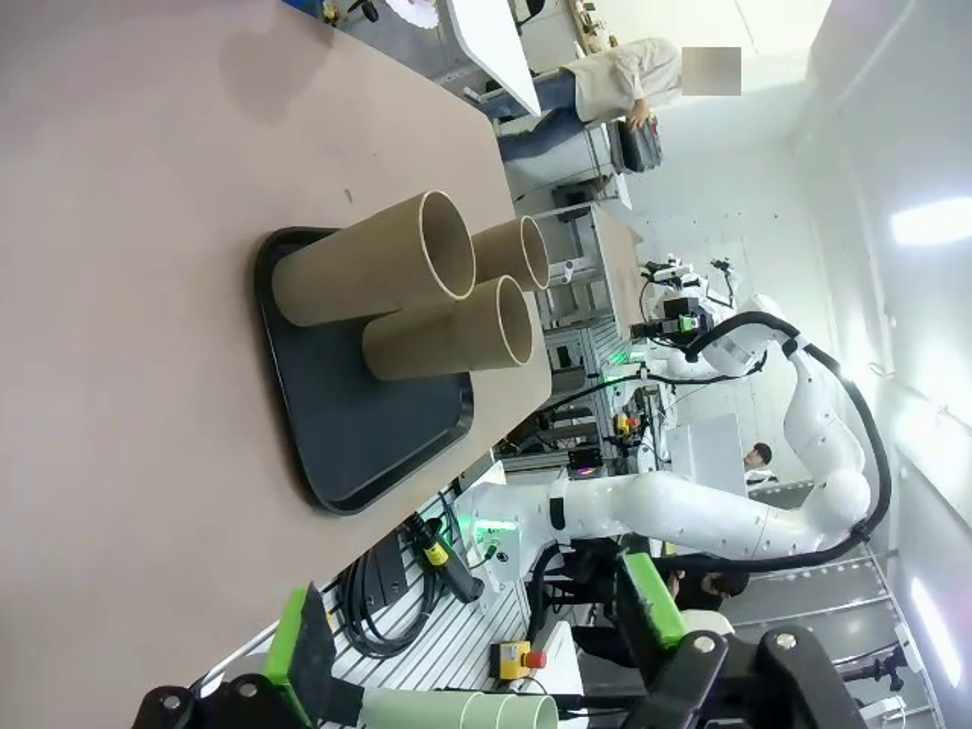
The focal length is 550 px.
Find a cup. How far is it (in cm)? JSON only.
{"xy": [406, 257], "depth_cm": 37.6}
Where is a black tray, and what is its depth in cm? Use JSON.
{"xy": [362, 432], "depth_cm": 52.1}
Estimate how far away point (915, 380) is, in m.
2.653
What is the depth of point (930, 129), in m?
1.844
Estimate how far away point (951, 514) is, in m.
2.248
